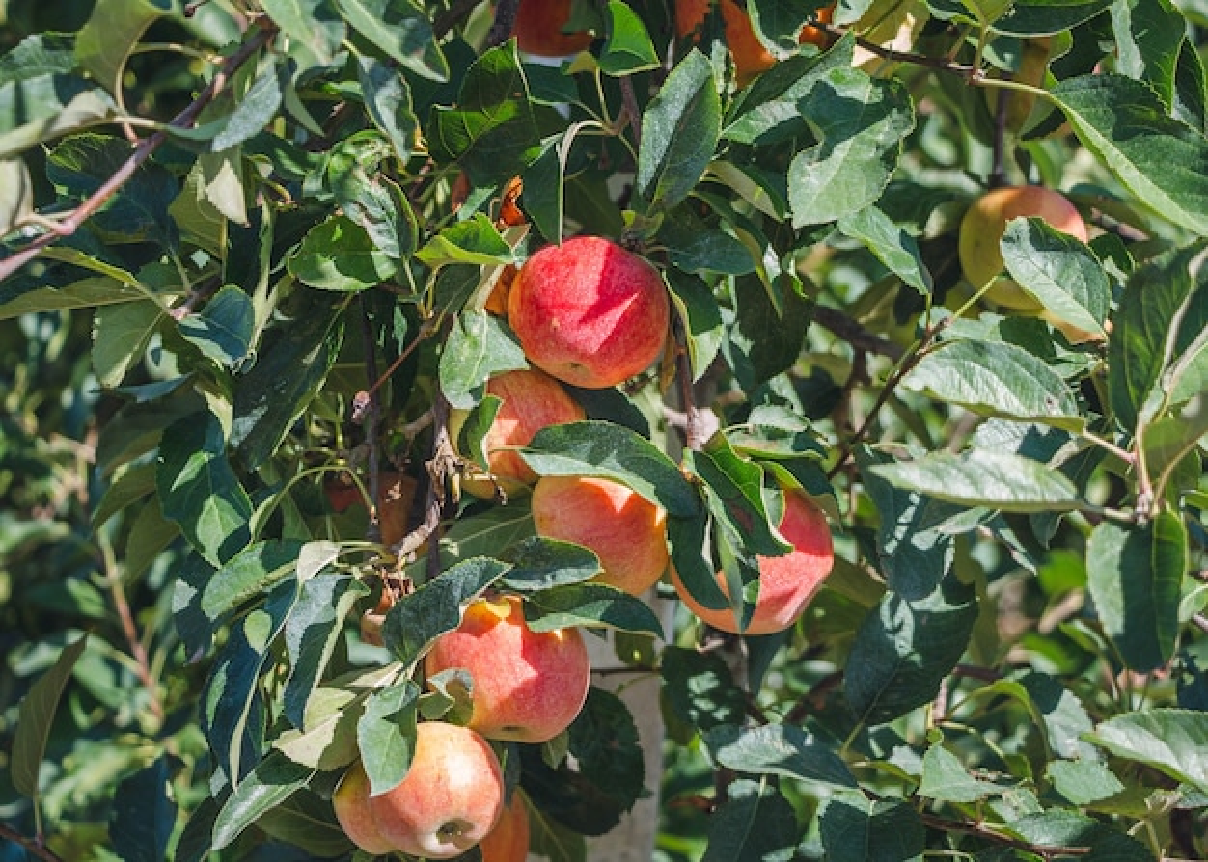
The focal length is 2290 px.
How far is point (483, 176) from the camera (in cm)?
110.0
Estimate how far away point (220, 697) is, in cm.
105.1
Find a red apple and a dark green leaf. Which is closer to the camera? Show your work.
Red apple: at (589, 311), depth: about 106.8 cm
Dark green leaf: at (985, 481), depth: about 92.2 cm
Comparison: 92.2 < 106.8
Closer to the camera: dark green leaf
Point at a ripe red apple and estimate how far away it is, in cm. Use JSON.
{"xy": [516, 672], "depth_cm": 106.5}
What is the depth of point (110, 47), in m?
0.965
